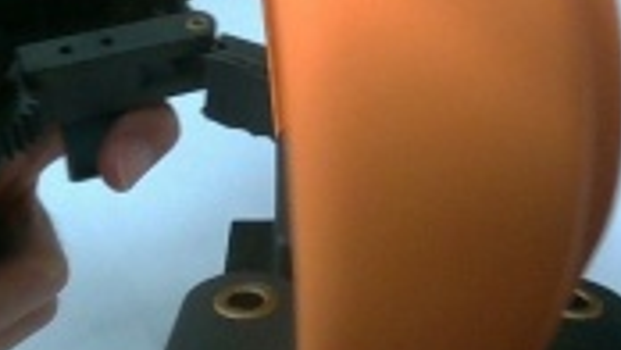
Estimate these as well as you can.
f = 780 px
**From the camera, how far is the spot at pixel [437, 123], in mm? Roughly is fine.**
41 millimetres

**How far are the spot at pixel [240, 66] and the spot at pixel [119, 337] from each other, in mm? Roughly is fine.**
172 millimetres

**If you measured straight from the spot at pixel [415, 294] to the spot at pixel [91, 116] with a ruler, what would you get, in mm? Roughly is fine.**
169 millimetres

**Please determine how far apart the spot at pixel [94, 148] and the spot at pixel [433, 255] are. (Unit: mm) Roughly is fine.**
176 millimetres

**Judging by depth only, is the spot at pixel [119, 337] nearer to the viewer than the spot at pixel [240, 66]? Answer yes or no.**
No

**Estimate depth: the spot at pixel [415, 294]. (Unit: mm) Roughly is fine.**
47 millimetres

